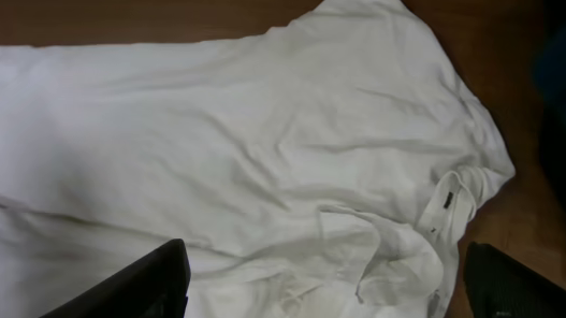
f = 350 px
Measured along the approach axis, the fingertips are short of the shirt located at (x=262, y=142) by 237 millimetres.
Relative to my fingers, the shirt located at (x=262, y=142) is on my left.
